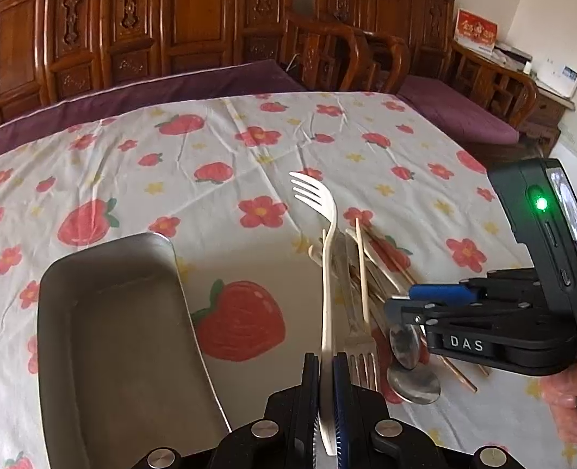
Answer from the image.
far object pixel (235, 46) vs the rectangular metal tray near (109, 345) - pixel (235, 46)
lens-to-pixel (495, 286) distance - 0.209 m
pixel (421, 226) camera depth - 0.381 m
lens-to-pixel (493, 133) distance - 0.957 m
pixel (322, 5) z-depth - 1.097 m
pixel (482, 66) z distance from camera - 1.144 m
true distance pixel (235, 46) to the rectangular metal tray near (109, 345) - 1.158 m
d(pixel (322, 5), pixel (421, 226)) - 1.154 m
